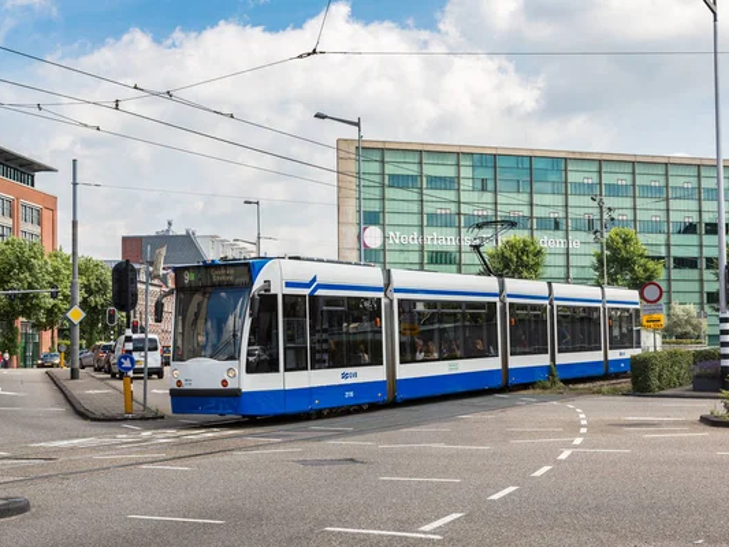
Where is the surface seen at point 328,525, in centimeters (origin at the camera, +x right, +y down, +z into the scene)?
(-27, 194, 818)

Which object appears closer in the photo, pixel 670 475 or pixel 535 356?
pixel 670 475

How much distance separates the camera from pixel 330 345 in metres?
20.6

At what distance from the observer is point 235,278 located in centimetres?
1920

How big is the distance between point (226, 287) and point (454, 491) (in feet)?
32.6

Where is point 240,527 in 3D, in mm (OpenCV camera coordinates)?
(-965, 1966, 8227)

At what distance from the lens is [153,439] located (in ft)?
56.1

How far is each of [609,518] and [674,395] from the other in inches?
701

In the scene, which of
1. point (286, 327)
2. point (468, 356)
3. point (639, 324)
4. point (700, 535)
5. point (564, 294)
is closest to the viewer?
point (700, 535)

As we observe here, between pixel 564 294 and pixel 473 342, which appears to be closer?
pixel 473 342

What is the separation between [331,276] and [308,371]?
206 cm

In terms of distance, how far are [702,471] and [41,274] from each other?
72159 mm

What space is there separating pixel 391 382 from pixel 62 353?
2396 inches

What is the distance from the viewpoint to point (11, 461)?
13898 millimetres

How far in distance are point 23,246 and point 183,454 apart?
6854cm

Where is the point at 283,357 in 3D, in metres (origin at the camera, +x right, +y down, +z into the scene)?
(-1.47, 1.53, 19.29)

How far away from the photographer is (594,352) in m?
34.2

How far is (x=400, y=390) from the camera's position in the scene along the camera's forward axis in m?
23.1

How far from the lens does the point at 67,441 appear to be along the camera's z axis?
17.2 m

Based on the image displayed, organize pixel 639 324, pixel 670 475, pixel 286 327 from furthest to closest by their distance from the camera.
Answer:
pixel 639 324, pixel 286 327, pixel 670 475

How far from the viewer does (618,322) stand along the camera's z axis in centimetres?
3622

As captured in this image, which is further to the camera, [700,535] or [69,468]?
[69,468]

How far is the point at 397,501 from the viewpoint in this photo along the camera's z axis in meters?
9.50
